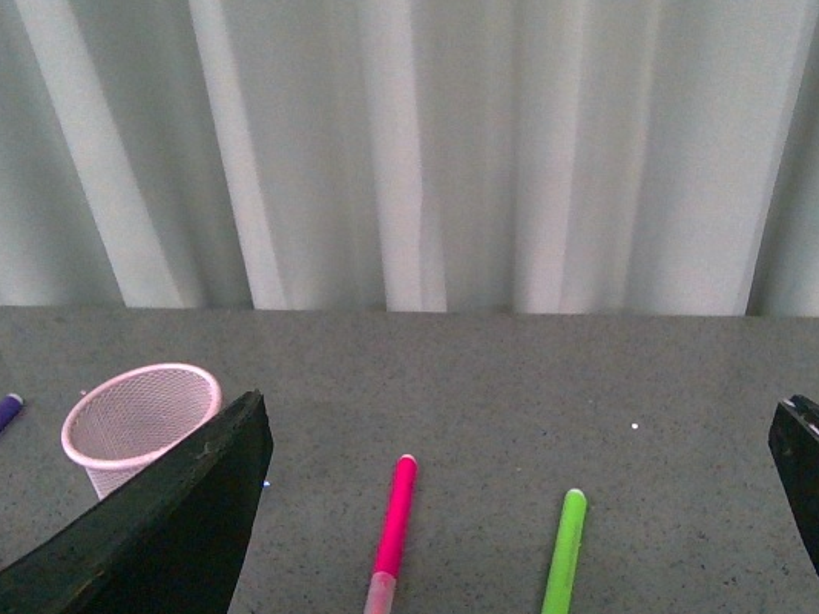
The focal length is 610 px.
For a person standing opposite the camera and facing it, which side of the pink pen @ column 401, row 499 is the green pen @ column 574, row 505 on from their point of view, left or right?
Left
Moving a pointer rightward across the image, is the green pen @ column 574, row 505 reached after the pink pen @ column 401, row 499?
Yes
